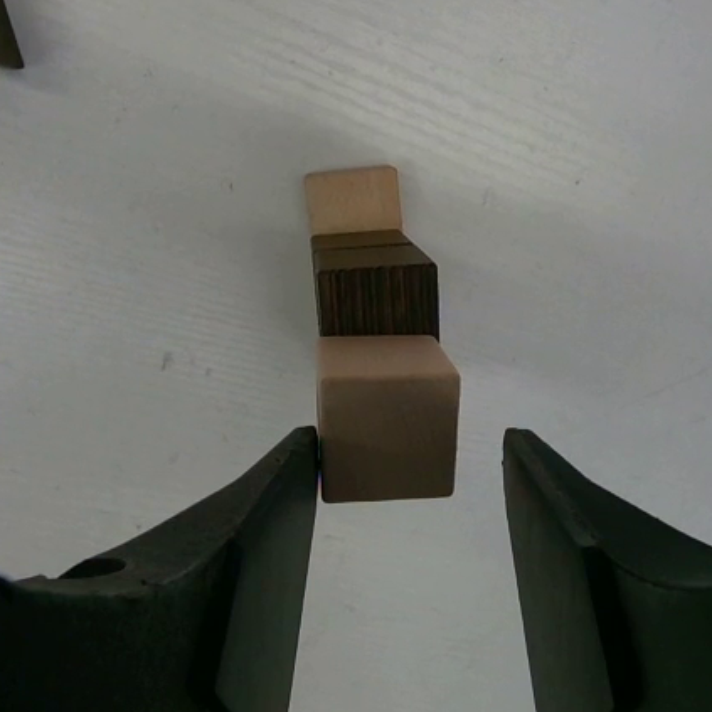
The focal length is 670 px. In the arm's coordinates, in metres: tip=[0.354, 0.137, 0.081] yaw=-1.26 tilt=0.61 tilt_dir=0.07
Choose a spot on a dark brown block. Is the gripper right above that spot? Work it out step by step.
Dark brown block: at (372, 290)
Where the gripper would land: (416, 426)
Error right in the image ≈ -0.007 m
Error up in the image ≈ 0.027 m
Image right, in the arm's axes = (cos(yaw), sin(yaw)) = (cos(-1.26), sin(-1.26)) = (0.306, -0.952)
Image up, in the arm's axes = (-sin(yaw), cos(yaw)) = (0.952, 0.306)
Move = error right · image right + error up · image up = -0.007 · (0.306, -0.952) + 0.027 · (0.952, 0.306) = (0.024, 0.015) m
Goal = tip + move = (0.354, 0.137) + (0.024, 0.015) = (0.378, 0.152) m
Length of the move = √(0.024² + 0.015²) = 0.028 m
Lined up (within 0.02 m)? 0.028 ≥ 0.02, so no
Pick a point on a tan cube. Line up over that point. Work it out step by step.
Tan cube: at (387, 387)
Where the gripper would land: (416, 426)
Error right in the image ≈ -0.006 m
Error up in the image ≈ 0.013 m
Image right, in the arm's axes = (cos(yaw), sin(yaw)) = (cos(-1.26), sin(-1.26)) = (0.306, -0.952)
Image up, in the arm's axes = (-sin(yaw), cos(yaw)) = (0.952, 0.306)
Move = error right · image right + error up · image up = -0.006 · (0.306, -0.952) + 0.013 · (0.952, 0.306) = (0.011, 0.010) m
Goal = tip + move = (0.354, 0.137) + (0.011, 0.010) = (0.365, 0.147) m
Length of the move = √(0.011² + 0.010²) = 0.015 m
Already lined up (within 0.02 m)? 0.015 < 0.02, so yes
